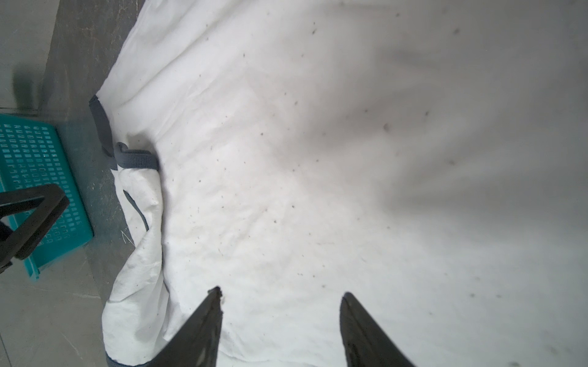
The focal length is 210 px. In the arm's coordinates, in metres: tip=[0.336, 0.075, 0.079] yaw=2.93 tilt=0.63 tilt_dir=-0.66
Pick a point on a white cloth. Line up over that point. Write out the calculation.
White cloth: at (366, 136)
Where the gripper would land: (337, 241)
Offset right in the image ≈ 0.016 m
Offset up in the image ≈ 0.070 m
Image right, in the arm's axes = (cos(yaw), sin(yaw)) = (cos(2.93), sin(2.93)) = (-0.978, 0.210)
Image up, in the arm's axes = (-sin(yaw), cos(yaw)) = (-0.210, -0.978)
Move = offset right × image right + offset up × image up = 0.016 × (-0.978, 0.210) + 0.070 × (-0.210, -0.978) = (-0.030, -0.065) m
Target = tip + move = (0.336, 0.075) + (-0.030, -0.065) = (0.306, 0.010) m
Length of the move = √((-0.030)² + (-0.065)²) = 0.072 m
Lined up already (within 0.02 m)? 0.072 ≥ 0.02, so no
